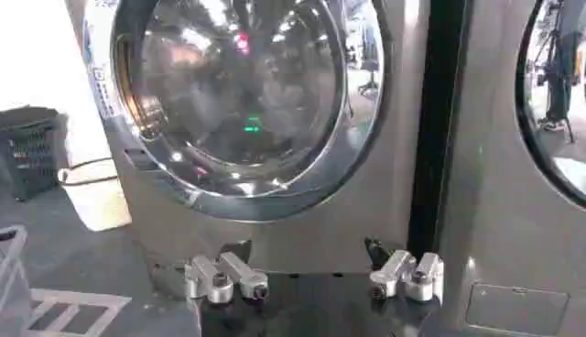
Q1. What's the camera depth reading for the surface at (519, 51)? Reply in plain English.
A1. The distance between the lens and the surface at (519, 51) is 51.4 cm.

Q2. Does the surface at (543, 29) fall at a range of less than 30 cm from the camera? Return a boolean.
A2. false

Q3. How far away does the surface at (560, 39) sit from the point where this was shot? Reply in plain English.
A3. Along the camera's viewing axis, the surface at (560, 39) is 50.0 cm out.

